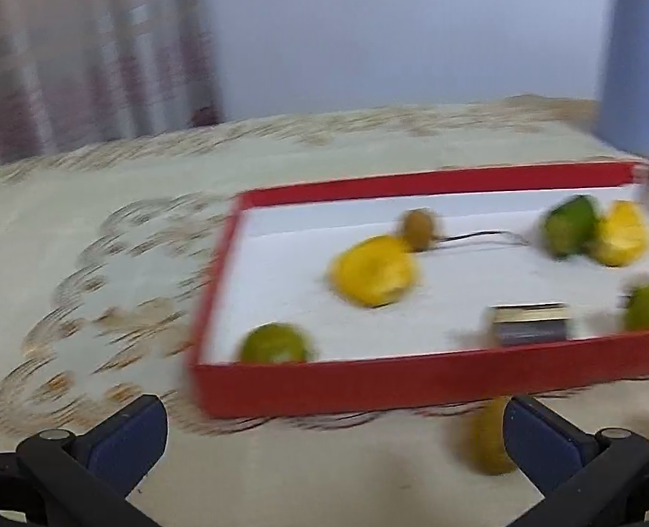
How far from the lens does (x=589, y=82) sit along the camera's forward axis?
112.4cm

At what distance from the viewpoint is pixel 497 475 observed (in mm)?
198

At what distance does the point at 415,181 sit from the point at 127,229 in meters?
0.233

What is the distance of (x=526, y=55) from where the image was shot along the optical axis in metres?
1.122

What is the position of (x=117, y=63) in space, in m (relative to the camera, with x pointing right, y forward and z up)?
(-0.472, 1.121, 0.456)

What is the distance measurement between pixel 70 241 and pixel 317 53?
0.982 meters

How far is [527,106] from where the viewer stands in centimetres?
65.2

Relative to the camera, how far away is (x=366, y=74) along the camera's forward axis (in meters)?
1.242

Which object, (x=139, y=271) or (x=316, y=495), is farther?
(x=139, y=271)

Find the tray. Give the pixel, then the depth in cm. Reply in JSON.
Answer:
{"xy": [487, 379], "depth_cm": 22.3}

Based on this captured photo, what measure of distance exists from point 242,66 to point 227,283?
3.742ft

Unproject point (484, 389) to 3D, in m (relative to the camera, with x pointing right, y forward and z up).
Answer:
(0.069, 0.227, -0.055)

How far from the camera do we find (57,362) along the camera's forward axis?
285 millimetres

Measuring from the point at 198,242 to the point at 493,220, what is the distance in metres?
0.214

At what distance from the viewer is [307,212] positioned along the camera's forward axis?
386 millimetres

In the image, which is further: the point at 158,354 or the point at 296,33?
the point at 296,33

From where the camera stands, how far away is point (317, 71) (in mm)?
1271

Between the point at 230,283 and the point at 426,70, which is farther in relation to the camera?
the point at 426,70
